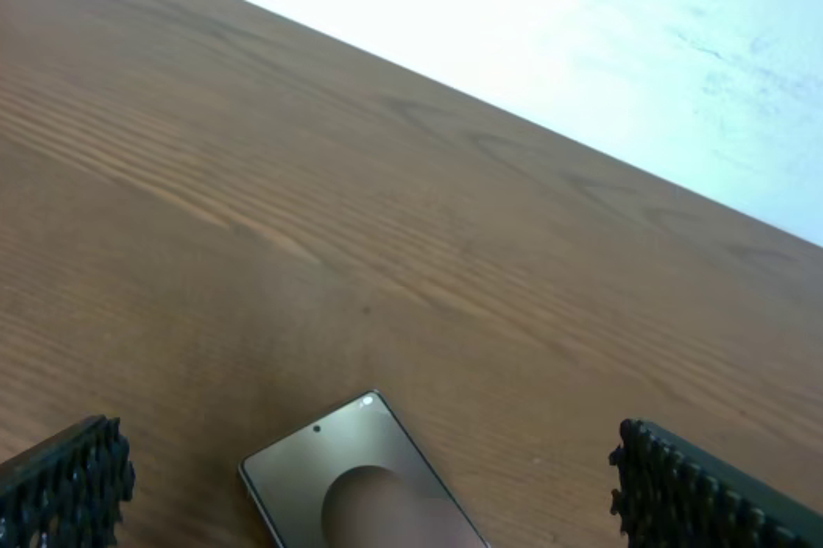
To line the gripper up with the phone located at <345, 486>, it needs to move 1.6 cm to the left.
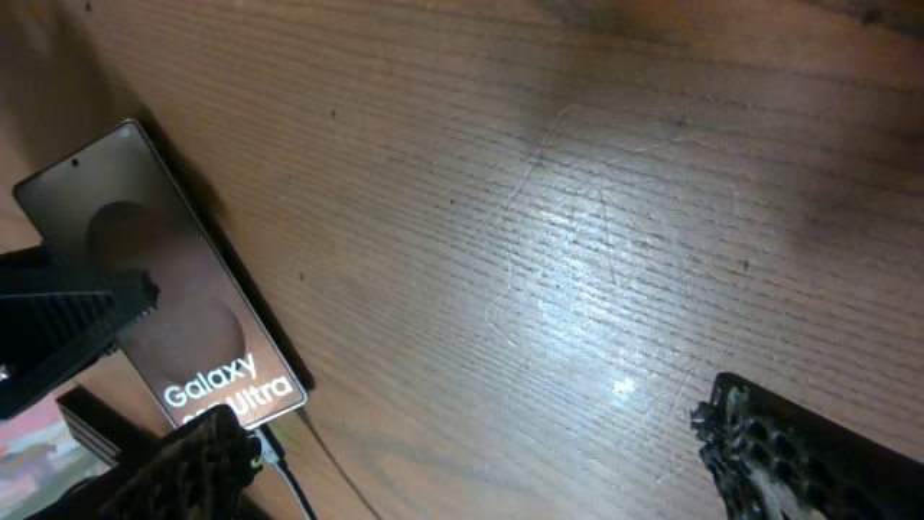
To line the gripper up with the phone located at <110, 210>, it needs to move 17.1 cm to the left.
